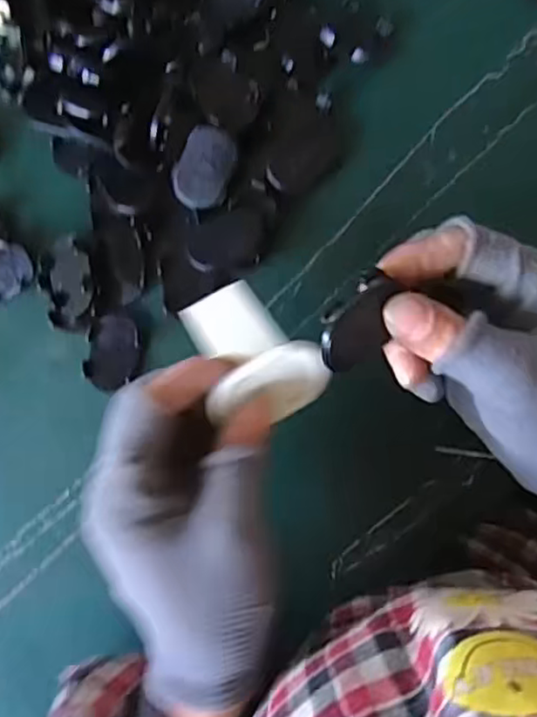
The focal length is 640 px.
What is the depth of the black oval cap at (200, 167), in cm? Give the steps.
Opposite edges: (218, 127), (188, 208)
Real size: about 4.7 cm
Size in the image = sqrt((218 - 188)^2 + (208 - 127)^2) = 86 px
Distance = focal length * real size / size in the image = 640 * 4.7 / 86 = 35.0 cm
